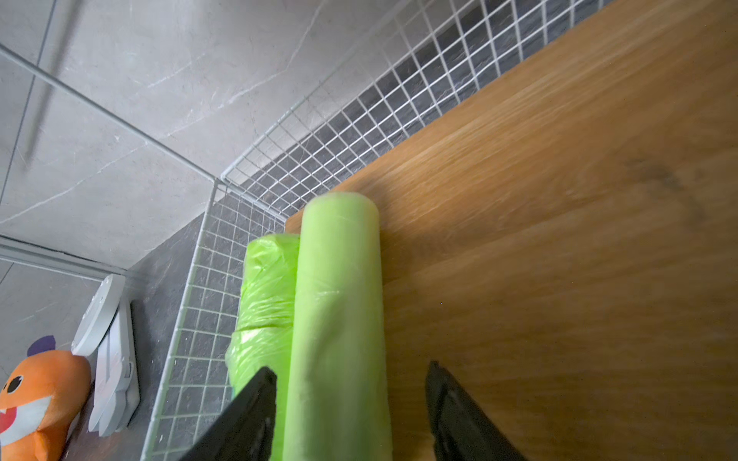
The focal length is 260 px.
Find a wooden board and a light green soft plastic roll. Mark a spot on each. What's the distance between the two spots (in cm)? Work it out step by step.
Wooden board: pixel (557, 204), depth ≈ 11.5 cm
Light green soft plastic roll: pixel (336, 426), depth ≈ 9.8 cm
Gap across the image ≈ 12.6 cm
Depth gap = 11.5 − 9.8 = 1.7 cm
Total distance = √(gap across the image² + depth gap²) = √(12.6² + 1.7²) = 12.7 cm
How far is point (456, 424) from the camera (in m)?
0.07
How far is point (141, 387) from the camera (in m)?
0.34
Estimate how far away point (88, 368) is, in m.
0.46
